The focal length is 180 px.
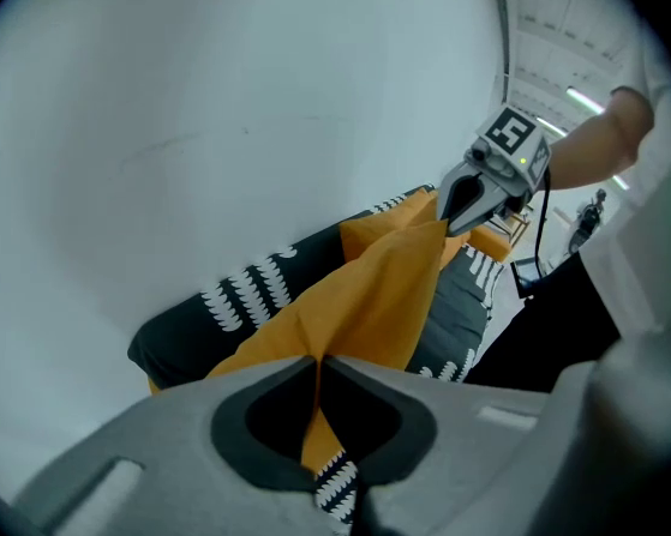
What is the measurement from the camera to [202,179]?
0.758ft

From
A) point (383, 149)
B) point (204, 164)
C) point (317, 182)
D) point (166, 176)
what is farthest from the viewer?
point (383, 149)

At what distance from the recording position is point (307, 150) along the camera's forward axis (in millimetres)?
353

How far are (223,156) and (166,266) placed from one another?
8.59 inches

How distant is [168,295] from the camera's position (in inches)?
10.51

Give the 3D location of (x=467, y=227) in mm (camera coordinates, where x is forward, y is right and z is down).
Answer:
(223, 183, -56)

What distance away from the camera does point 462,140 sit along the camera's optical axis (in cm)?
122.9

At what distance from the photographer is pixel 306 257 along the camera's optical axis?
0.467m

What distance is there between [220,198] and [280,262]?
7.80 inches

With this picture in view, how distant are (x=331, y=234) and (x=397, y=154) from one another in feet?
1.429

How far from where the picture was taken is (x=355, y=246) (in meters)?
0.482

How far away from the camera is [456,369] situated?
53.6 cm

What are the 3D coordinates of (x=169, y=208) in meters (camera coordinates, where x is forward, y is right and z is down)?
(0.211, -0.257, -0.097)

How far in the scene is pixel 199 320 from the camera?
0.299 m

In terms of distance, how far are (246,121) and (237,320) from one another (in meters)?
0.386

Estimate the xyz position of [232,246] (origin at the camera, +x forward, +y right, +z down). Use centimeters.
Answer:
(33.8, -21.2, -4.6)

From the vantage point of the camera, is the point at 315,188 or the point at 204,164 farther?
the point at 315,188

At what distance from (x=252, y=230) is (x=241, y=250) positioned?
48 mm

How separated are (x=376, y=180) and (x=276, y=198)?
0.395 metres

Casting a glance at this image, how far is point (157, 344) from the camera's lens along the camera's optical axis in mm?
244

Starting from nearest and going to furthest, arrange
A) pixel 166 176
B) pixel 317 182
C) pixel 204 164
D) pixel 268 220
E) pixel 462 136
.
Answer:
1. pixel 166 176
2. pixel 204 164
3. pixel 268 220
4. pixel 317 182
5. pixel 462 136

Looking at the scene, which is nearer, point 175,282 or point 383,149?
point 175,282

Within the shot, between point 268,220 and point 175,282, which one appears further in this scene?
point 268,220
